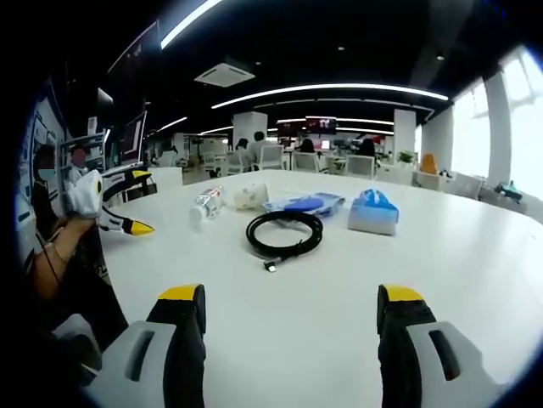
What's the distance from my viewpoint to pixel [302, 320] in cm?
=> about 15 cm
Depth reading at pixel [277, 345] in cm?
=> about 12 cm
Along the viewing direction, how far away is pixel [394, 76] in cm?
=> about 257 cm
